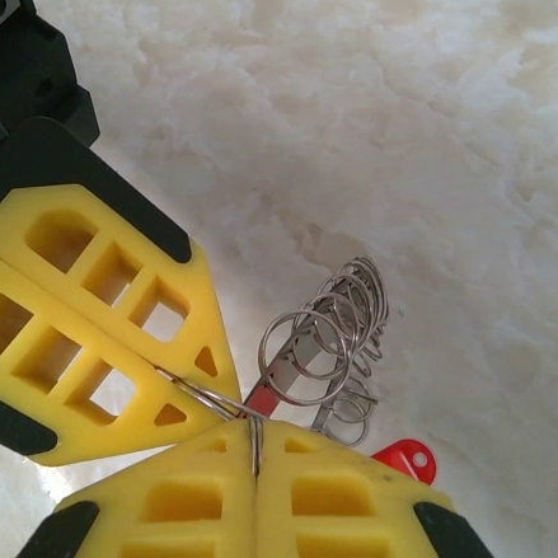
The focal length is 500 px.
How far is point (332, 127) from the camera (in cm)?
31.7
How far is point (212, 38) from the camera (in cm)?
37.5
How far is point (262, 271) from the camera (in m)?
0.281
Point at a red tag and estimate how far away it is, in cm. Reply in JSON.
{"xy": [409, 456], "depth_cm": 21.5}
